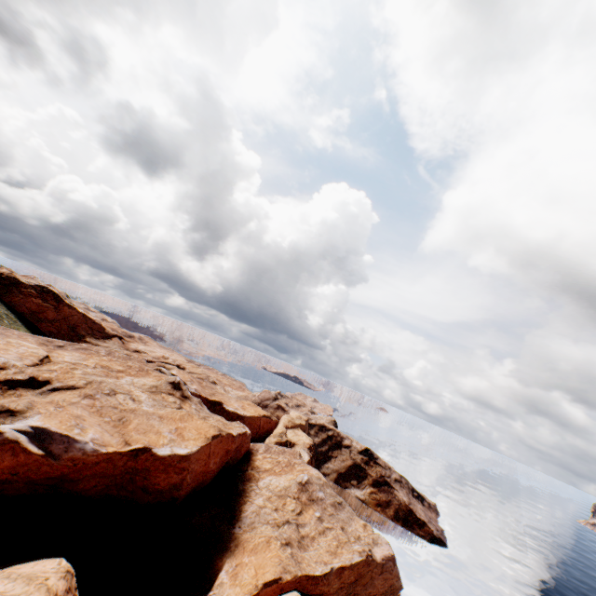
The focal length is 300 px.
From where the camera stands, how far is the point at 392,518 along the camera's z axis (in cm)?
6138

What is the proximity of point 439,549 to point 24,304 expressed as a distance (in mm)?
91447

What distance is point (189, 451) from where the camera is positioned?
31.3m

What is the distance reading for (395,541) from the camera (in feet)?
175

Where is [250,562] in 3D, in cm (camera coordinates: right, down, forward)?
(-456, 2571, 2892)

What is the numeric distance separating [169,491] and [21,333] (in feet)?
115

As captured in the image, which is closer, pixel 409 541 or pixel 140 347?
pixel 409 541

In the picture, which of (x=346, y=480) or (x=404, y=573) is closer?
(x=404, y=573)

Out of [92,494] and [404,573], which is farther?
[404,573]

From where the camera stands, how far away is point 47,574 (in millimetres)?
18500

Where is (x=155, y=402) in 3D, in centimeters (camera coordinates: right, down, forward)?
(-1963, 1448, 4119)

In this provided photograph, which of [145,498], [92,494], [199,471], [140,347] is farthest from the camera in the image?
[140,347]

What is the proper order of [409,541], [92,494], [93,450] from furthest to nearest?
[409,541] → [92,494] → [93,450]

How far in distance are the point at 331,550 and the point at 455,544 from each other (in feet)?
158

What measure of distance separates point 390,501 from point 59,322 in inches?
3059

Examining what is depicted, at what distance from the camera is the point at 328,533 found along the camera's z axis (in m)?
36.1

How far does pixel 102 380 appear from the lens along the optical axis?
37438mm

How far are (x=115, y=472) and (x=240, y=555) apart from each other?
1495 centimetres

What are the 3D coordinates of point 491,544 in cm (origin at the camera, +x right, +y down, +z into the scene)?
(4551, 5801, 7019)

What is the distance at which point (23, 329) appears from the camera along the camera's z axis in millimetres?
51594

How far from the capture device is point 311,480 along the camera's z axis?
42719 millimetres

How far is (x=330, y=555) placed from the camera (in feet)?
105

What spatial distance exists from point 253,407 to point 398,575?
4250 cm
